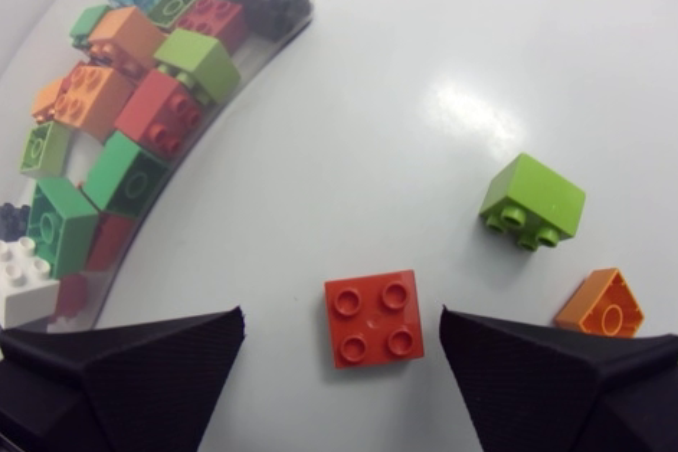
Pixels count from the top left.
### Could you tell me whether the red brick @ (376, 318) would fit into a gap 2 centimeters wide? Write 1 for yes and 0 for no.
0

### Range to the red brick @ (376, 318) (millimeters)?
Approx. 109 millimeters.

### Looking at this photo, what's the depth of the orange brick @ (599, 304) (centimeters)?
Approx. 10.4 centimeters.

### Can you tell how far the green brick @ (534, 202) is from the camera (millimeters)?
Approx. 98 millimeters.

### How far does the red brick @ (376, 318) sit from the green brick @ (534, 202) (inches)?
Approx. 2.7 inches.

